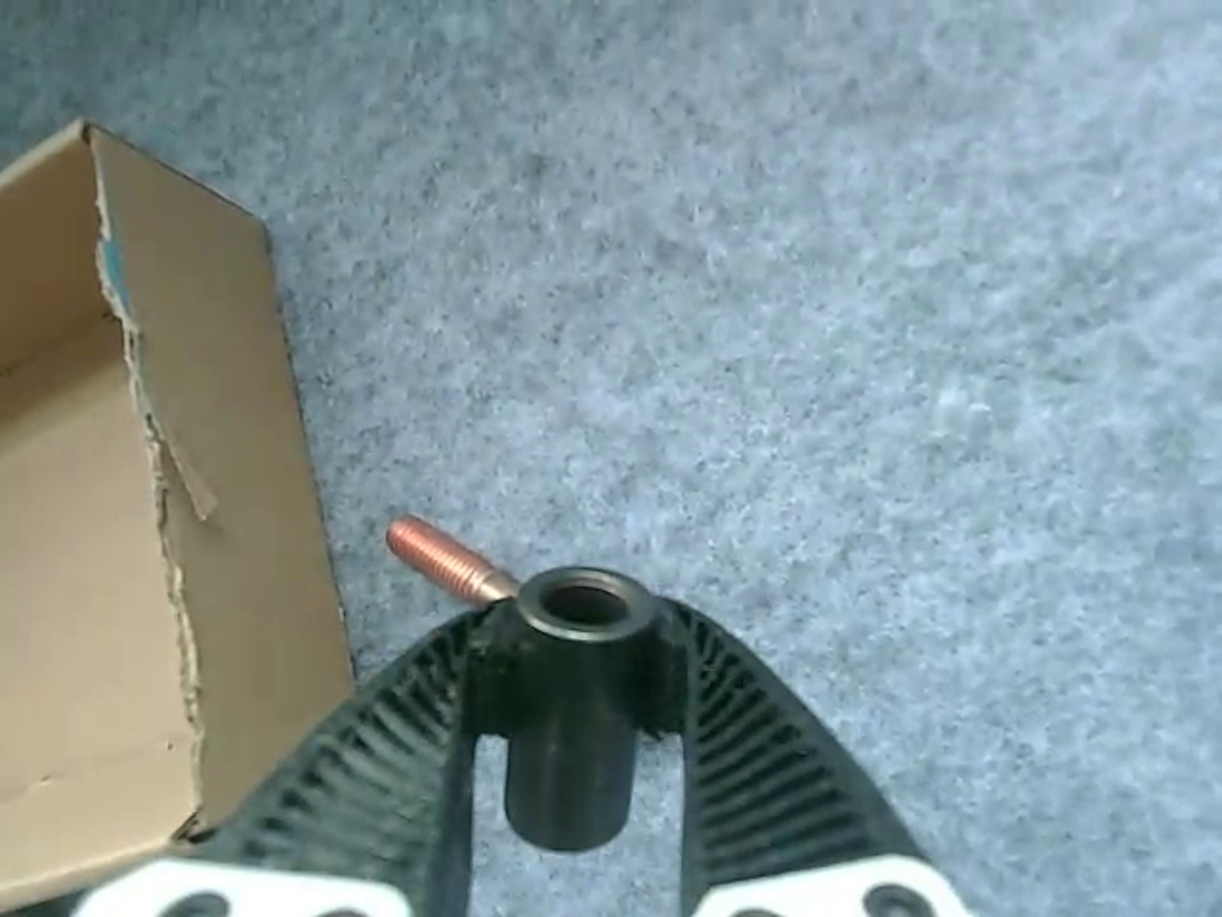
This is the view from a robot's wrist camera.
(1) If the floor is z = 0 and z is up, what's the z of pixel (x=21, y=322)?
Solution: 16 millimeters
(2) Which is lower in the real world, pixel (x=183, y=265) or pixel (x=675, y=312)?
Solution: pixel (x=675, y=312)
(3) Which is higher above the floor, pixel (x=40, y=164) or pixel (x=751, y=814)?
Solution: pixel (x=751, y=814)
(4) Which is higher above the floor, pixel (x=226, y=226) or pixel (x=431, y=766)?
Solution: pixel (x=431, y=766)
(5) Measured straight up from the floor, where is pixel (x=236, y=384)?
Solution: 23 millimeters
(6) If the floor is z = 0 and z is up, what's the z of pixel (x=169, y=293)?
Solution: 38 millimeters
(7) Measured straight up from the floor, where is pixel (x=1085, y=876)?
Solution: 0 millimeters
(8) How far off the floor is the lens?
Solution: 166 millimeters
